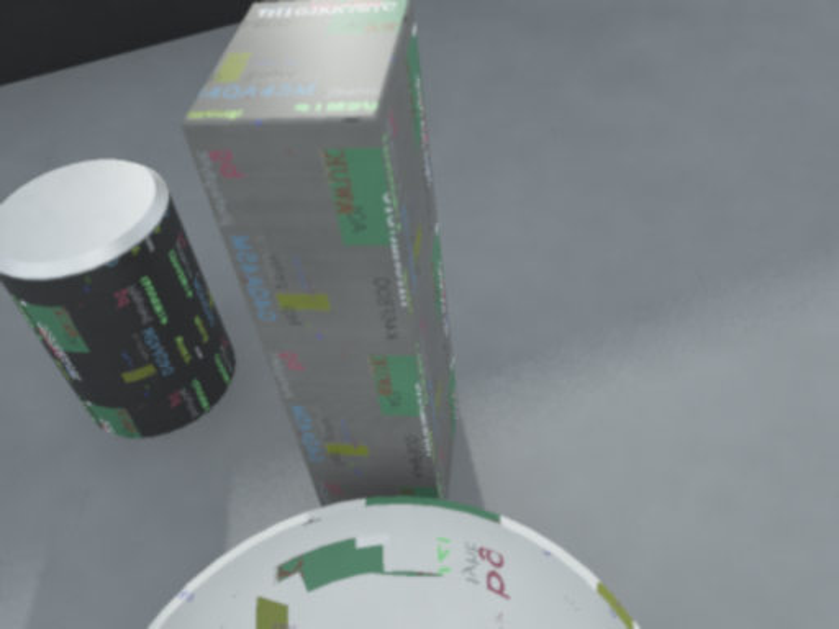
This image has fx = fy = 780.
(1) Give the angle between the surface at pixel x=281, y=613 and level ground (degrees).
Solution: 43
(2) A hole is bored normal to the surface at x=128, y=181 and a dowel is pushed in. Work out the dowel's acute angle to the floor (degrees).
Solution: 90
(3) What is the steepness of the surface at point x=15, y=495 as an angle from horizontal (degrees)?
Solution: 0
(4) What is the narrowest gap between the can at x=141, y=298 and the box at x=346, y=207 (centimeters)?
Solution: 6.2
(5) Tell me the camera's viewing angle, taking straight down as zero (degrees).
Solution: 45
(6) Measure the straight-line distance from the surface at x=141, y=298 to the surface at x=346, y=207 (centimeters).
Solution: 14.5
